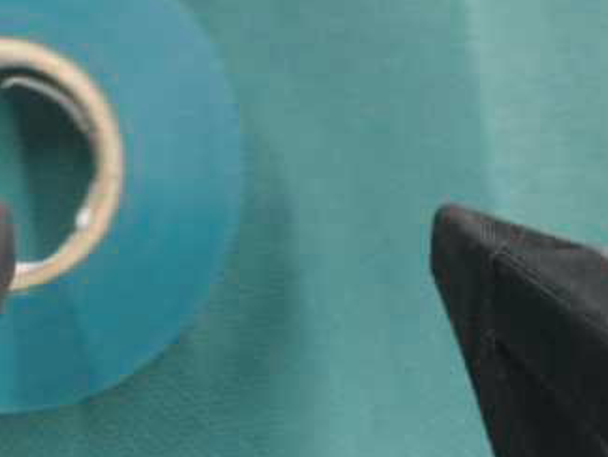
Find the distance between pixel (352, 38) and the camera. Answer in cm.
19.2 cm
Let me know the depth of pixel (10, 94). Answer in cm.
18.8 cm
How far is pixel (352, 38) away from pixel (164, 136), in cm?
3.8 cm
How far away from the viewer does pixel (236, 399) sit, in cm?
19.2 cm
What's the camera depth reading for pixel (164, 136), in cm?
17.2 cm
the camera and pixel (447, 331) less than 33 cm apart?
yes
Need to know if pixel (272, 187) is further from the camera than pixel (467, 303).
yes
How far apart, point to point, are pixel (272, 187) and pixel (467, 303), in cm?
4.9 cm
